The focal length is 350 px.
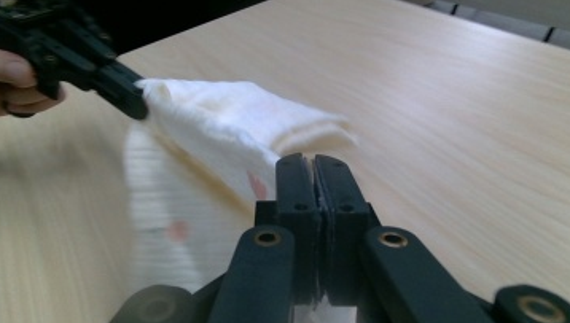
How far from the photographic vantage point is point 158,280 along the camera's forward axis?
0.773ft

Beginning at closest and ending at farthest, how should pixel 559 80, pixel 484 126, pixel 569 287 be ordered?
pixel 569 287 < pixel 484 126 < pixel 559 80

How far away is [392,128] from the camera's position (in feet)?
1.082

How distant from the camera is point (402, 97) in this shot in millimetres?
362

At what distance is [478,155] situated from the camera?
0.295 metres

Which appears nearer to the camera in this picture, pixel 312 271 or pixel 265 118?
pixel 312 271

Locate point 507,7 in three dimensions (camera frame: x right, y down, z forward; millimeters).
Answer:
(909, -633, 1426)

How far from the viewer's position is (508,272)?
0.722 feet

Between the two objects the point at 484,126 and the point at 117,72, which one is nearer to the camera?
the point at 117,72

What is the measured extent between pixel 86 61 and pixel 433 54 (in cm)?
36.9

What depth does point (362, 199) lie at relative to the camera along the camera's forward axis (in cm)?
8.2

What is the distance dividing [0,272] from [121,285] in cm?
10.5

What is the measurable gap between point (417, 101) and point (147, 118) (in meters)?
0.261

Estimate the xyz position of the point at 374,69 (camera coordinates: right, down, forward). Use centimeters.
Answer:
(10.5, -10.8, 40.8)

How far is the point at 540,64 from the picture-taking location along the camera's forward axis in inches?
15.07

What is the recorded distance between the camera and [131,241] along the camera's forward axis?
10.46 inches

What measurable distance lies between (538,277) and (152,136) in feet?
0.899
